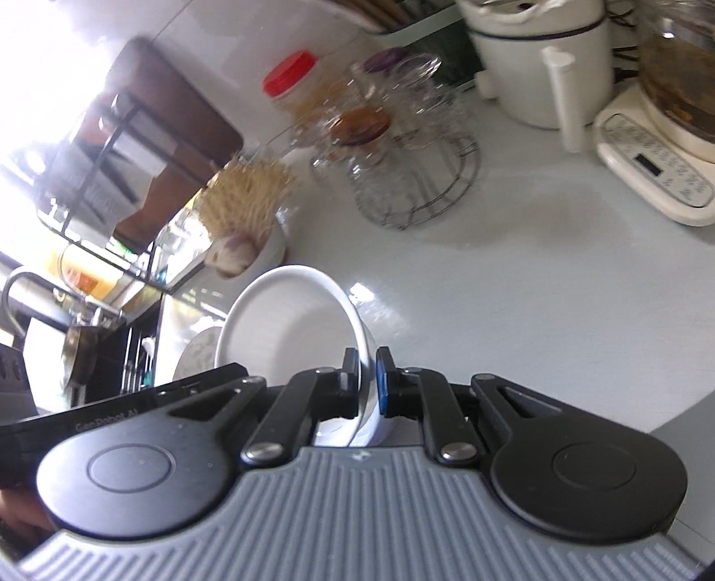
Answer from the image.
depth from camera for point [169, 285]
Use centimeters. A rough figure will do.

Roughly 62 cm.

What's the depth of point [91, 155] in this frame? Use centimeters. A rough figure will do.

Around 36 cm.

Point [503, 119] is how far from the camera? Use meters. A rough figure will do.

Looks like 0.37 m.

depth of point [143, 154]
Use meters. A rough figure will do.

Roughly 0.39 m.

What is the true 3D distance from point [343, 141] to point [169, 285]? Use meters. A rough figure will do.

roughly 0.54 m

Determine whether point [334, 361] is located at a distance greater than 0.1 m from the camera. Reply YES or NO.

YES

